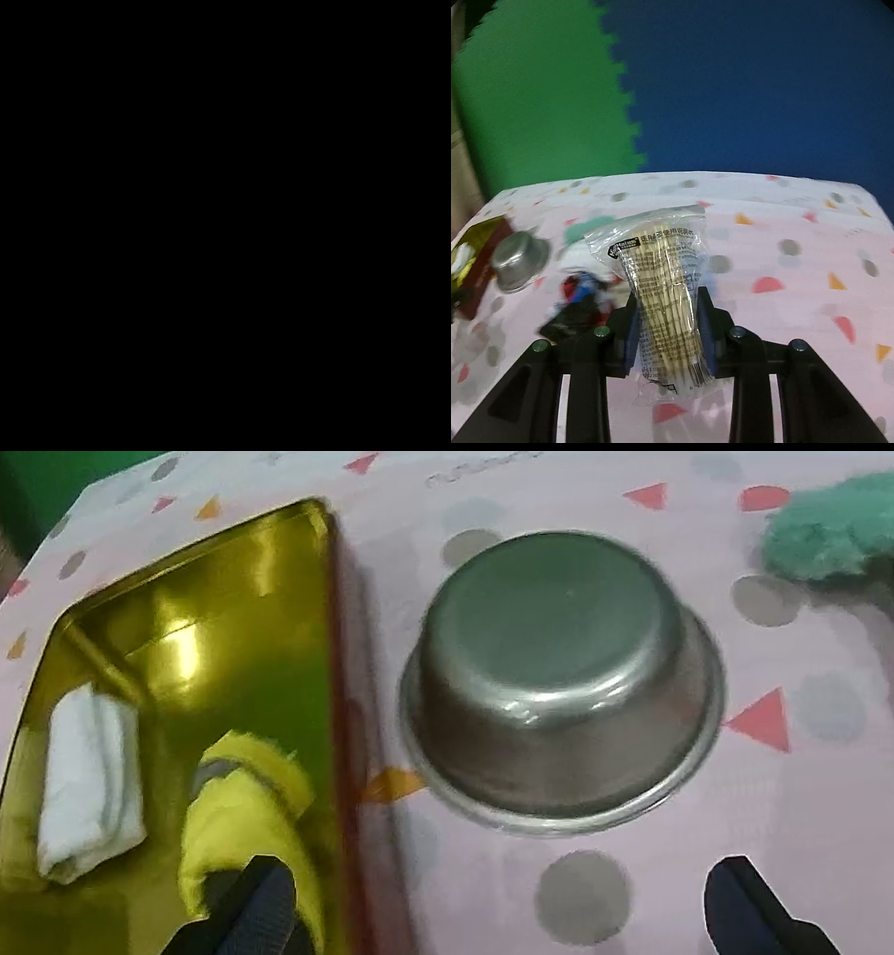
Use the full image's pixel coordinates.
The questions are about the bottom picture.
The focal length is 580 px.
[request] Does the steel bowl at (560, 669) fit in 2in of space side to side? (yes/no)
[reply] no
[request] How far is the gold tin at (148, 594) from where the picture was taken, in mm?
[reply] about 264mm
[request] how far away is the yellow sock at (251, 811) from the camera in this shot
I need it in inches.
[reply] about 6.8in
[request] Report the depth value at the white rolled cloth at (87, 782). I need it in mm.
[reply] about 202mm
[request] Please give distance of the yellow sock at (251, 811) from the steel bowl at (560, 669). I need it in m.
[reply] about 0.109m
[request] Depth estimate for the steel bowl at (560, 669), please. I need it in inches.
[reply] about 7.1in
